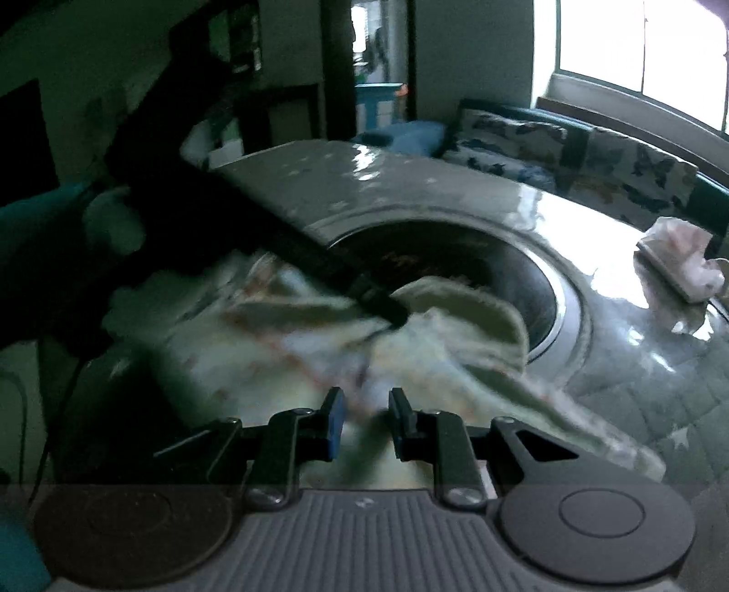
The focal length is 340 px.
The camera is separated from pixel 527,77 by 55.1 in.
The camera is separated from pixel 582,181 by 52.4 in.
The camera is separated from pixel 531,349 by 9.0 in.
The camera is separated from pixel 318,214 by 16.1 in.
